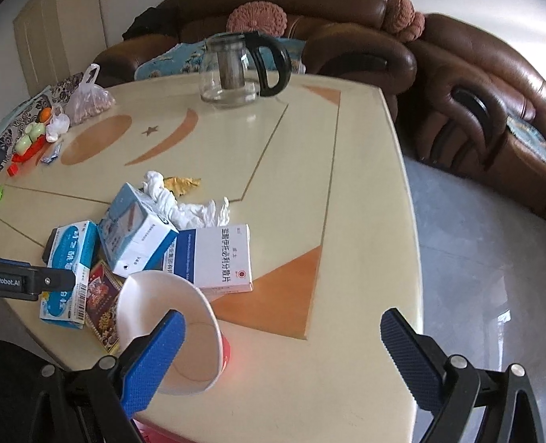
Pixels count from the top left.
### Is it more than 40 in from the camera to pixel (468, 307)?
No

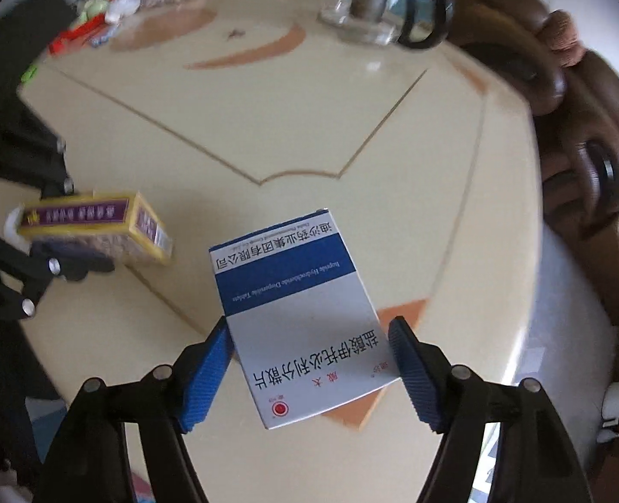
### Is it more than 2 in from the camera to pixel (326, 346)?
Yes

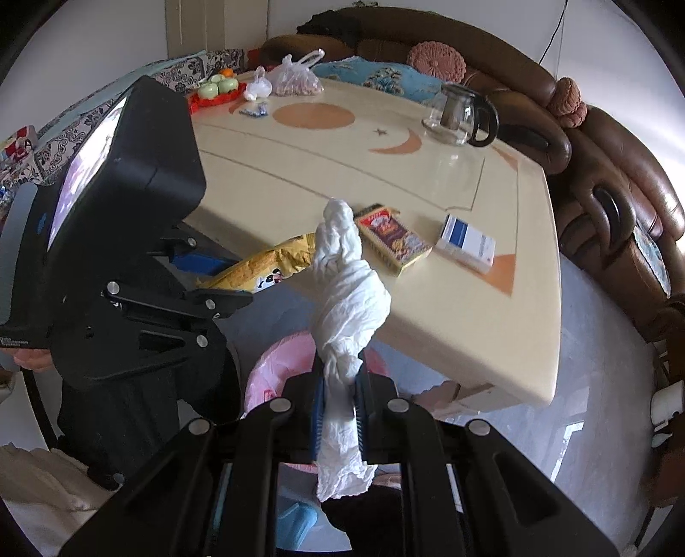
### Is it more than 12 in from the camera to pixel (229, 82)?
Yes

